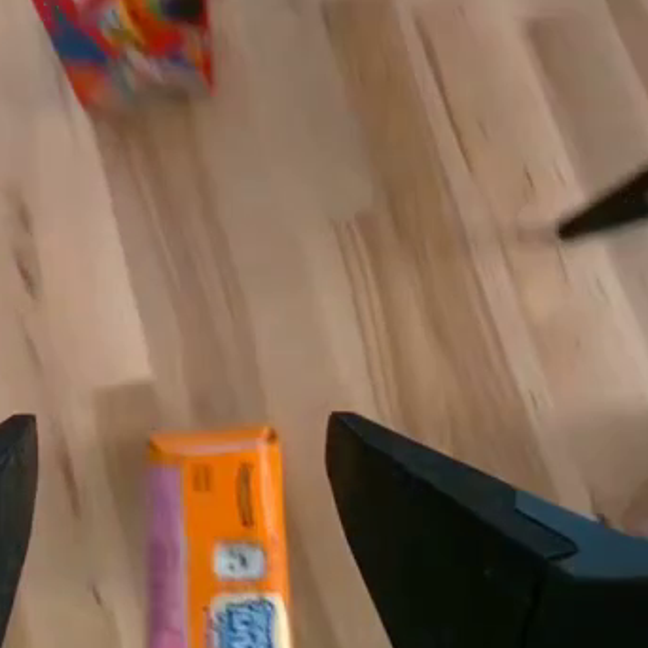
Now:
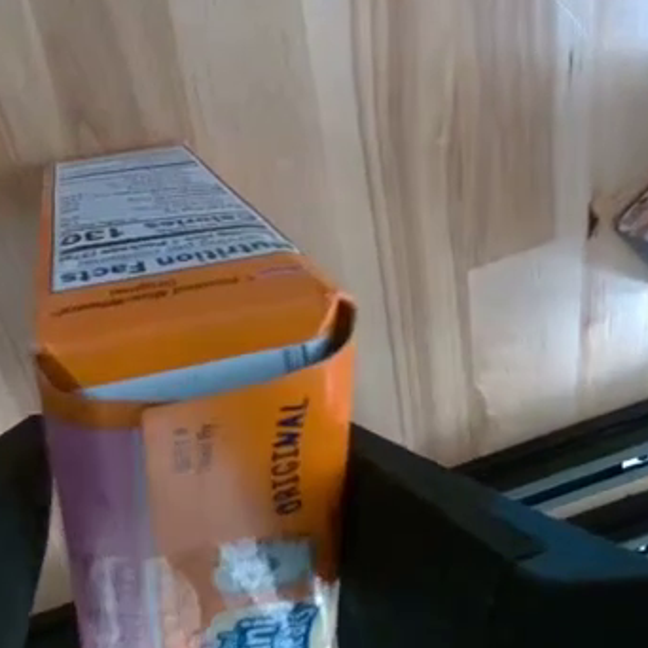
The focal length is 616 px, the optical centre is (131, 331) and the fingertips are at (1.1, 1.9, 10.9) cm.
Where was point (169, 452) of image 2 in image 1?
[191, 480]
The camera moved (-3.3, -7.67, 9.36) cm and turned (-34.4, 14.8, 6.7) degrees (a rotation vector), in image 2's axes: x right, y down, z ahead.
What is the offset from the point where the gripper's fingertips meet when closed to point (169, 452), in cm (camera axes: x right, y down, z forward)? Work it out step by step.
In image 1: (191, 480)
Lens distortion: small
Without the rotation = (191, 480) rotated by (34.4, -14.8, -6.7) degrees = (20, 97)
Shift in y = 97 - 452 = -355 px
Pixels from centre = 97 - 331 = -234 px
Depth = (focal length * move down - pixels from centre * move ahead) / shift = (616 * (-7.67) - (-234) * 9.36) / (-355) = (-4724.72 - (-2190.24)) / (-355) = -2534.48 / (-355) = 7.1 cm
Right of the camera = (x - centre x) * depth / focal length = (169 - 131) * 7.1 / 616 = 0.4 cm
Down from the camera = (y - centre y) * depth / focal length = (452 - 331) * 7.1 / 616 = 1.4 cm
From the fingertips = (right, down, depth) - fingertips = (0.4, 1.4, 7.1) - (1.1, 1.9, 10.9) = (-0.7, -0.5, -3.8) cm
Would closing now pinch that exact spot? maybe
